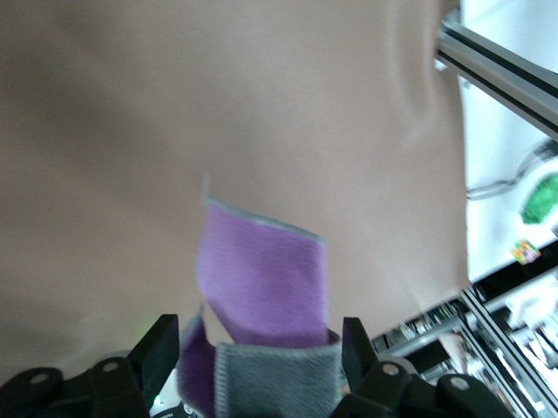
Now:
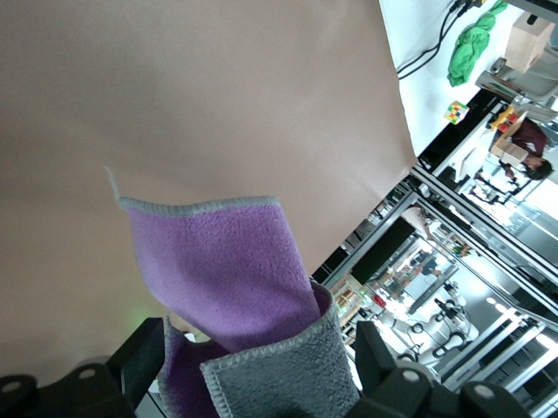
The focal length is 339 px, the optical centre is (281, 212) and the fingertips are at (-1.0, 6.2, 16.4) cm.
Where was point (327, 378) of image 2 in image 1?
[314, 399]
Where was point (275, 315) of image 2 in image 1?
[289, 328]
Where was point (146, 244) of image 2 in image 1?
[212, 236]
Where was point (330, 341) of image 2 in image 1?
[328, 369]
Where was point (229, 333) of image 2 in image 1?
[248, 329]
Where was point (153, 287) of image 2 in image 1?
[201, 275]
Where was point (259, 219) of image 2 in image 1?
[304, 248]
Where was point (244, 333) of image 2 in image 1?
[259, 333]
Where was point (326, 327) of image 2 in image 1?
[327, 355]
